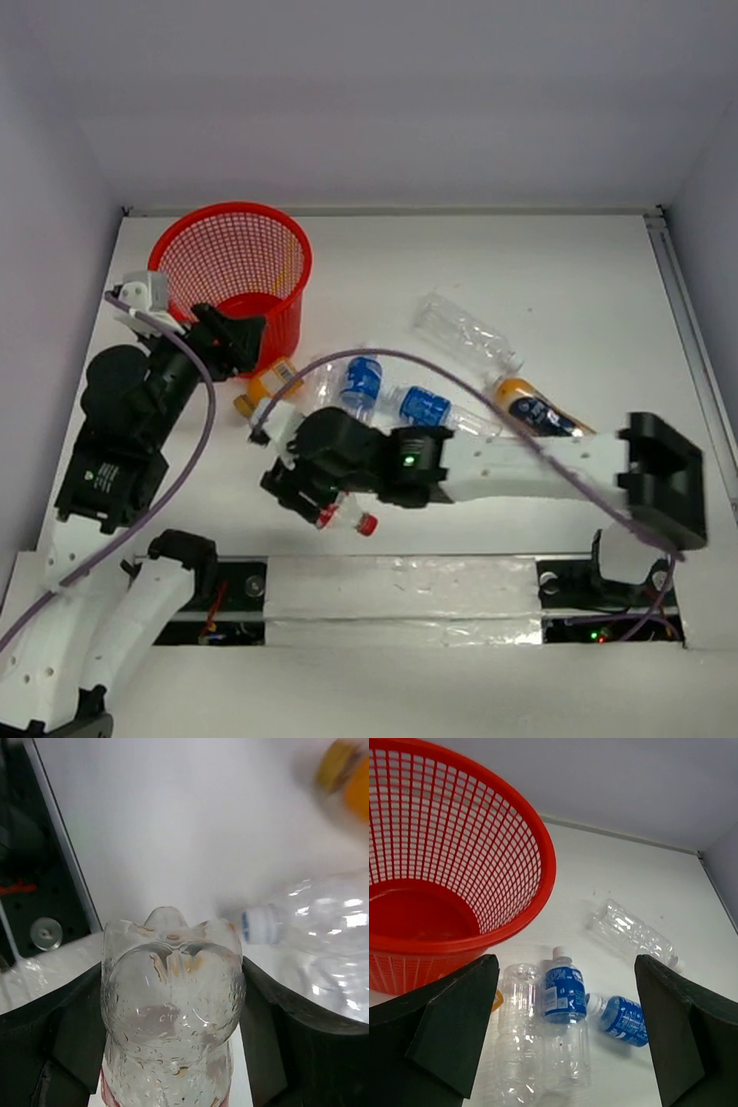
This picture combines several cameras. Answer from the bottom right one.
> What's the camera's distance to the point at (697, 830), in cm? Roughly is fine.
87
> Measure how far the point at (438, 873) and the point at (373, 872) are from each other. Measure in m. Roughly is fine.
0.08
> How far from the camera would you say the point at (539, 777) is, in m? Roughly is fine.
0.64
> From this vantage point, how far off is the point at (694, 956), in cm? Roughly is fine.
67
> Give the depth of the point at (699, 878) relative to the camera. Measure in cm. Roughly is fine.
86
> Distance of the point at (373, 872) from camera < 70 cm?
yes
